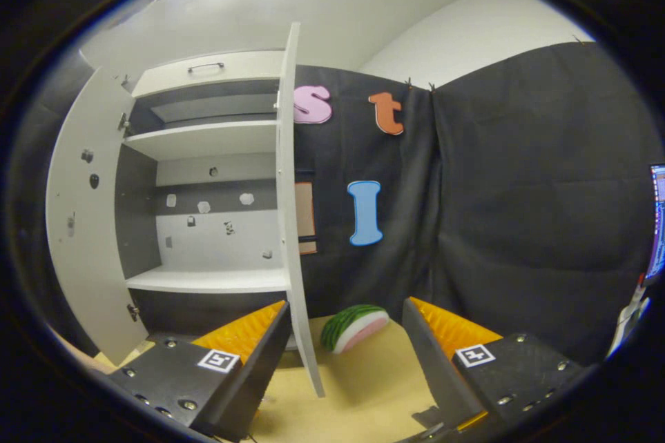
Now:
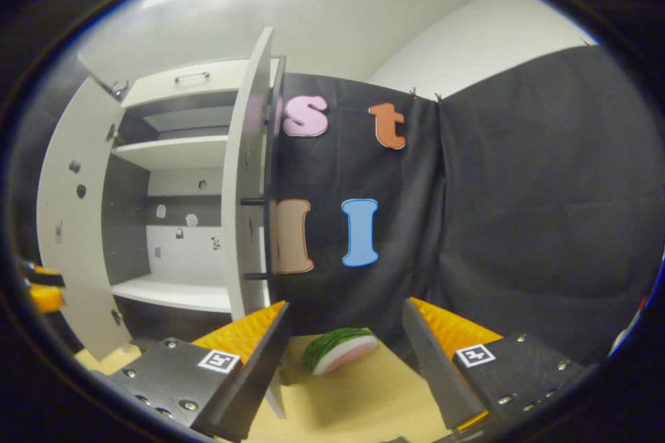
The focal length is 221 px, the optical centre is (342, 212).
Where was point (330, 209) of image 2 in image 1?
[337, 191]
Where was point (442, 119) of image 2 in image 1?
[437, 106]
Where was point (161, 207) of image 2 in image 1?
[171, 196]
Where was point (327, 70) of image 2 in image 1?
[319, 60]
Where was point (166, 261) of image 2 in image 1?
[178, 250]
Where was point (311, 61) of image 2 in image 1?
[303, 51]
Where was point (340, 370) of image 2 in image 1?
[358, 346]
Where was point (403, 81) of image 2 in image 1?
[396, 71]
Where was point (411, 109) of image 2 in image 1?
[407, 97]
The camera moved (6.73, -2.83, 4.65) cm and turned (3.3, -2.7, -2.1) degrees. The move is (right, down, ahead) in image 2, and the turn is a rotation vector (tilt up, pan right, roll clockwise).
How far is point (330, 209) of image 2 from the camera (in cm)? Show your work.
Same point in image 1: (337, 191)
Lens distortion: small
Without the rotation = (337, 191) rotated by (-3.3, 2.7, 2.1) degrees = (348, 204)
Shift in x = 348 - 330 = 18 px
Pixels from centre = 348 - 342 = 6 px
Depth = (focal length * move right - pixels from centre * move ahead) / shift = (221 * 6.73 - 6 * 4.65) / 18 = (1487.33 - 27.9) / 18 = 1459.43 / 18 = 81.1 cm
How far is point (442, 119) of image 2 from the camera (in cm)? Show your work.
Same point in image 1: (437, 106)
Lens distortion: too large to triangulate
Depth by eye ≈ 100.2 cm
